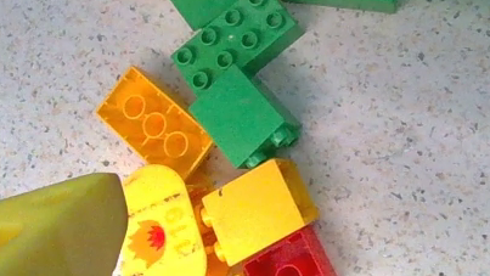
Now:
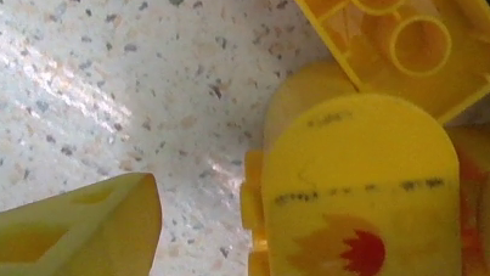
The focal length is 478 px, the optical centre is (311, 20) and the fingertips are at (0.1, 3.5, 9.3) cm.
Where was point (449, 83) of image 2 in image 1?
[190, 156]
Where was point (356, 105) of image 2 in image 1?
[142, 171]
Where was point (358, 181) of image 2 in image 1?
[147, 203]
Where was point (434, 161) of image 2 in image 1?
[175, 186]
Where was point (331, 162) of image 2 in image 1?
[136, 198]
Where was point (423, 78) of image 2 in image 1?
[179, 157]
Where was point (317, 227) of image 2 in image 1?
[137, 229]
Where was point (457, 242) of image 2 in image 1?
[193, 220]
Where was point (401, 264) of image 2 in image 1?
[172, 237]
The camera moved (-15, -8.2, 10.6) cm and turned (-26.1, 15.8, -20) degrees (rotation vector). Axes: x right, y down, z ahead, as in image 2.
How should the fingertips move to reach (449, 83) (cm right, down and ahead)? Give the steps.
Match in image 1: (190, 156)
Lens distortion: small
Corrected for the turn = (190, 156) rotated by (26.1, -15.8, 20) degrees = (31, -142)
Shift in x = 31 − 449 = -418 px
Pixels from centre = 31 − 311 = -280 px
Depth = (focal length × move right − pixels from centre × move ahead) / shift = (478 × (-15) − (-280) × 10.6) / (-418) = (-7170 − (-2968)) / (-418) = -4202 / (-418) = 10.1 cm
Right of the camera = (x − centre x) × depth / focal length = (449 − 311) × 10.1 / 478 = 2.9 cm
Down from the camera = (y − centre y) × depth / focal length = (83 − 20) × 10.1 / 478 = 1.3 cm
Offset = (right, down, depth) − fingertips = (2.9, 1.3, 10.1) − (0.1, 3.5, 9.3) = (2.8, -2.2, 0.8) cm
Between the fingers? no
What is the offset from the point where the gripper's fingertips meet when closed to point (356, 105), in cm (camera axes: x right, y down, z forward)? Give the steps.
Match in image 1: (142, 171)
Lens distortion: small
Corrected for the turn = (142, 171) rotated by (26.1, -15.8, 20) degrees = (-33, -146)
Shift in x = -33 − 356 = -389 px
Pixels from centre = -33 − 311 = -344 px
Depth = (focal length × move right − pixels from centre × move ahead) / shift = (478 × (-15) − (-344) × 10.6) / (-389) = (-7170 − (-3646.4)) / (-389) = -3523.6 / (-389) = 9.1 cm
Right of the camera = (x − centre x) × depth / focal length = (356 − 311) × 9.1 / 478 = 0.9 cm
Down from the camera = (y − centre y) × depth / focal length = (105 − 20) × 9.1 / 478 = 1.6 cm
Offset = (right, down, depth) − fingertips = (0.9, 1.6, 9.1) − (0.1, 3.5, 9.3) = (0.8, -1.9, -0.2) cm
Between the fingers? maybe
